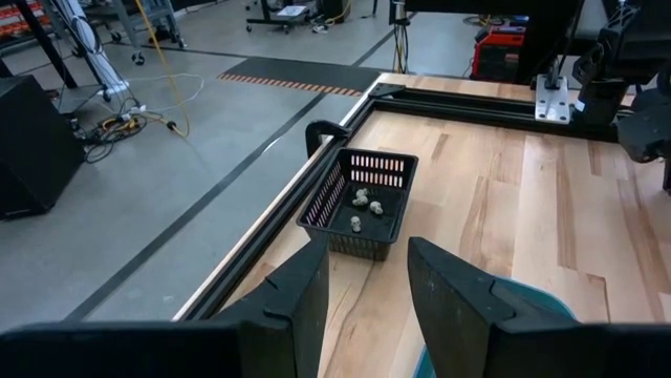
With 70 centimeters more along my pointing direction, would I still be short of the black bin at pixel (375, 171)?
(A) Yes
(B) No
(B)
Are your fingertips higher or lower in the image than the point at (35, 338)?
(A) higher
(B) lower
(A)
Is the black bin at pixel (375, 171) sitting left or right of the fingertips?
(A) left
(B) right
(B)
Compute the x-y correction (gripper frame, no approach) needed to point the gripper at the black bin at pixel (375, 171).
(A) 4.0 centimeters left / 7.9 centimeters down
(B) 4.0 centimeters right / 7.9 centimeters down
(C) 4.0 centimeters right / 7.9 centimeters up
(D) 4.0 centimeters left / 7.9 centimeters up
(B)
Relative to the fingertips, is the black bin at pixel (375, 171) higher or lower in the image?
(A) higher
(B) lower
(A)
